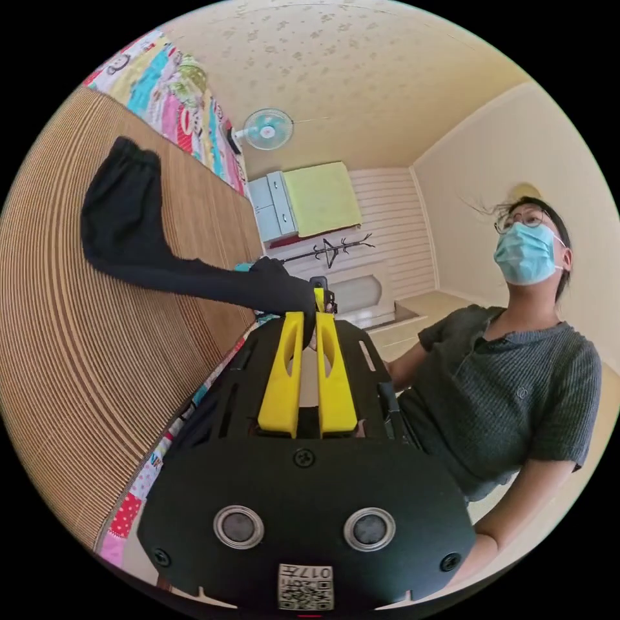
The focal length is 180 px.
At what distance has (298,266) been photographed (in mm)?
2668

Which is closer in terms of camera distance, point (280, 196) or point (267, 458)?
point (267, 458)

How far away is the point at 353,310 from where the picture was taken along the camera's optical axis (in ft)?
9.93

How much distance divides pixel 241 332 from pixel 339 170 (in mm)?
2546

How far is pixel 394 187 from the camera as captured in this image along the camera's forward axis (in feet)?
8.00

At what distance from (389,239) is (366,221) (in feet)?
1.62

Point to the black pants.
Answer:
[142, 226]

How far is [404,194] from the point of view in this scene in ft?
8.14

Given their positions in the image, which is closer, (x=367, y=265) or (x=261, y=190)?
(x=261, y=190)

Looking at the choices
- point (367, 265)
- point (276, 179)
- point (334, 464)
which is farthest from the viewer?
point (367, 265)

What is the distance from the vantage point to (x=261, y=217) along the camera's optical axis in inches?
80.20

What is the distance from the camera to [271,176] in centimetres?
191.2

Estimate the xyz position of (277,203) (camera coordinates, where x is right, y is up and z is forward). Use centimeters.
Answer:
(-47.3, 142.6, 200.8)

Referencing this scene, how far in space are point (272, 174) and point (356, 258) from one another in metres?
1.75

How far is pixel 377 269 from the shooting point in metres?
2.85

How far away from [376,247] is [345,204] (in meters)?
0.90

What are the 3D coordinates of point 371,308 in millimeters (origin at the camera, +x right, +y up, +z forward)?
(991, 129, 3053)

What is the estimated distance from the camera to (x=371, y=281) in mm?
2909
